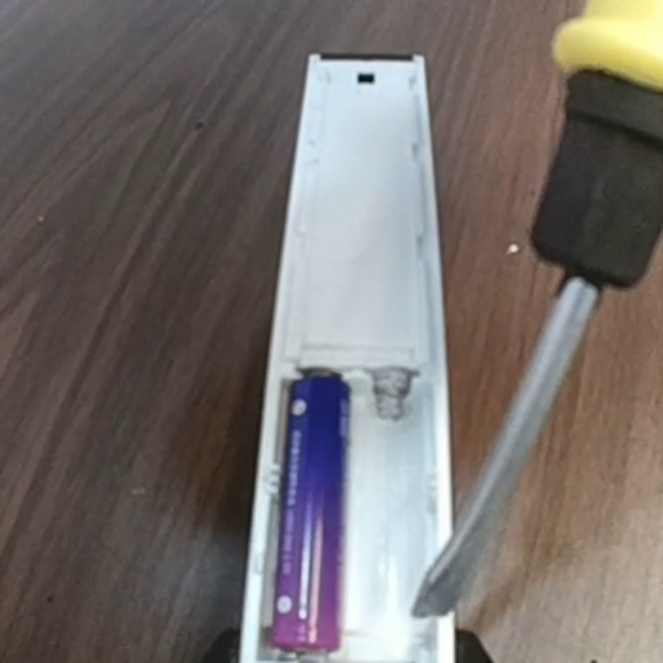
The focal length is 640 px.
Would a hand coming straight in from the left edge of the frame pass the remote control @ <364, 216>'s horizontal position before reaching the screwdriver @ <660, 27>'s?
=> yes
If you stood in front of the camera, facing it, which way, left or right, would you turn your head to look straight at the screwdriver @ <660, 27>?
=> left
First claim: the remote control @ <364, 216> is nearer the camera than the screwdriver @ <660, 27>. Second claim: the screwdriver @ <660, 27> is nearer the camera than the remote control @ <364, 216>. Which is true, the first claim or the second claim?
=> the second claim
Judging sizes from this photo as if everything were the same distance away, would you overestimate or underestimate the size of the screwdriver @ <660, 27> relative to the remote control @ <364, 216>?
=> overestimate
